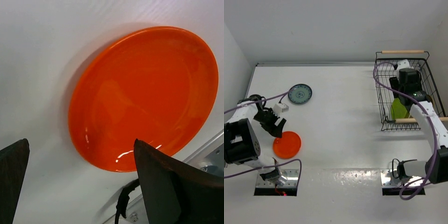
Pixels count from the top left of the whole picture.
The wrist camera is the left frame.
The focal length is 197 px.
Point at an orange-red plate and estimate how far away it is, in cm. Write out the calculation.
Pixel: (143, 95)
Endpoints: (83, 158), (202, 39)
Apparent span = √((202 - 83)² + (158 - 39)²) = 168 px
True span ≈ 14.7 cm
Distance = focal length · true span / apparent span = 197 · 14.7 / 168 = 17.2 cm
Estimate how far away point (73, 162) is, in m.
0.218
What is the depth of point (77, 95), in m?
0.160
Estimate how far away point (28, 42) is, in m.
0.145
